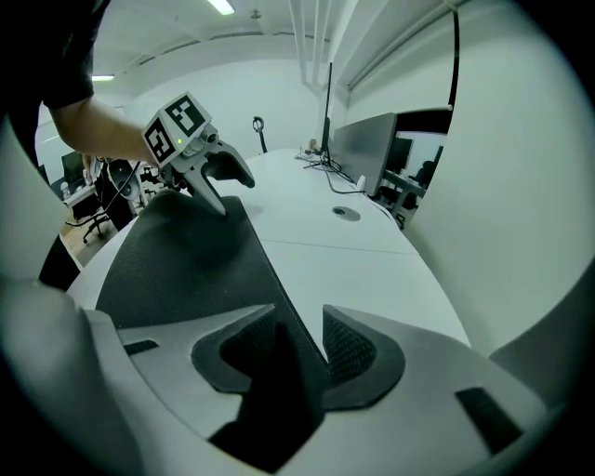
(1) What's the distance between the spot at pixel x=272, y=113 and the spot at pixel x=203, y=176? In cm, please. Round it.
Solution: ~303 cm.
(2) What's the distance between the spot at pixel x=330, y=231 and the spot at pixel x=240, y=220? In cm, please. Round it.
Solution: ~16 cm.
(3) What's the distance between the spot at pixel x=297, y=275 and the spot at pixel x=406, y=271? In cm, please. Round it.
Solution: ~17 cm.
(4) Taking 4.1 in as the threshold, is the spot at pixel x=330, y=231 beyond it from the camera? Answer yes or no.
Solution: Yes.
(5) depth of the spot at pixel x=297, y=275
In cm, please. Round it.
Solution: ~16 cm.
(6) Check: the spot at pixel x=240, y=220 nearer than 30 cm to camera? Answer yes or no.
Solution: Yes.
